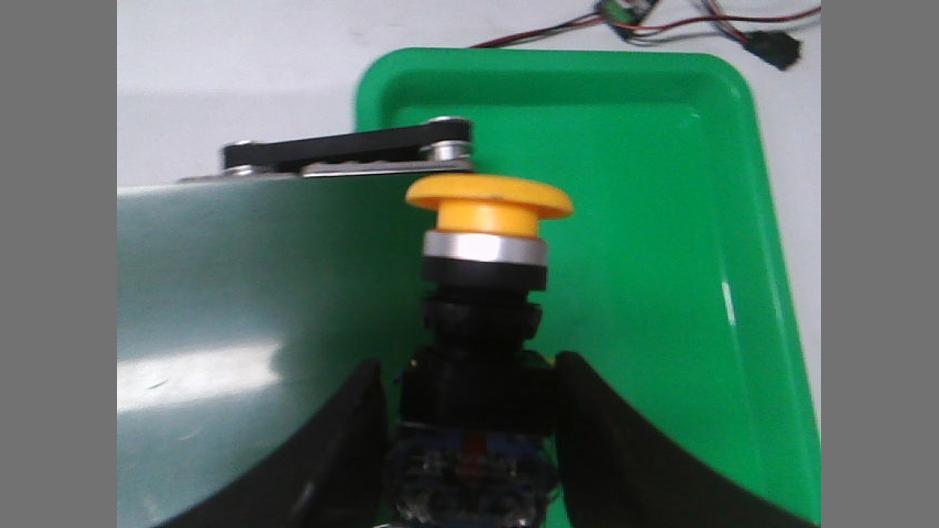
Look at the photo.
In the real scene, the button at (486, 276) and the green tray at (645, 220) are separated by 28.1 cm, point to point.
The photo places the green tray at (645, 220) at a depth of 36.0 cm.
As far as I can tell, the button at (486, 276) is 10.5 cm from the camera.
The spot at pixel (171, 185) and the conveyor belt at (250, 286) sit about 5.4 cm from each other.
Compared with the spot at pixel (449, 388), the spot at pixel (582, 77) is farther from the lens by 24.0 cm.
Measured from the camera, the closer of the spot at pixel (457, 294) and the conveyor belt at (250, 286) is the spot at pixel (457, 294).
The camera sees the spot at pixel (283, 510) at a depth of 6.4 cm.
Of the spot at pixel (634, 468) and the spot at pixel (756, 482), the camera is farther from the spot at pixel (756, 482).
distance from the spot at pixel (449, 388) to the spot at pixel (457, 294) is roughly 1.9 cm
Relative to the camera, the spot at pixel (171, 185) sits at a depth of 22.9 cm.
